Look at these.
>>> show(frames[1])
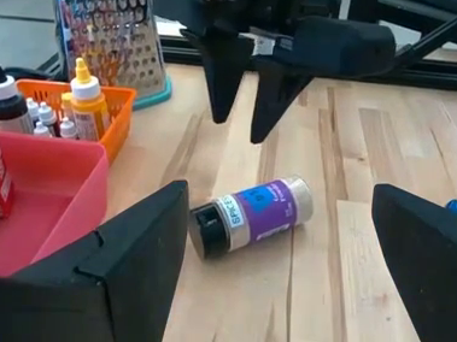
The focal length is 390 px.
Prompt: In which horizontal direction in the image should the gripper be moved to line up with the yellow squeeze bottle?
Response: left

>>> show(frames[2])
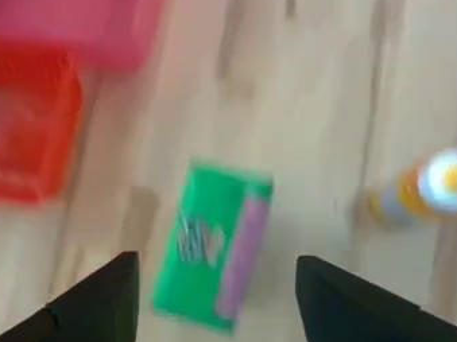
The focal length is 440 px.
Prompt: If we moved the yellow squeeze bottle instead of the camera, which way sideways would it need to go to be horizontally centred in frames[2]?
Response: left

